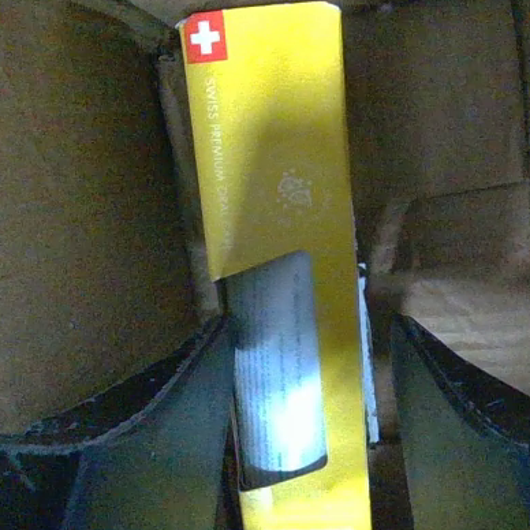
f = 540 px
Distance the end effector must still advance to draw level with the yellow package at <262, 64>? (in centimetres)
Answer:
4.5cm
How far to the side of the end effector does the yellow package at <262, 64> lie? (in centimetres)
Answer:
left: 1.0cm
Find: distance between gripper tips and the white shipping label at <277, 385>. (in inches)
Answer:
0.8in
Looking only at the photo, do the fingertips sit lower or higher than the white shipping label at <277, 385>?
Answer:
higher
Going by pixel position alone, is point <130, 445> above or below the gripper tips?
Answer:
below
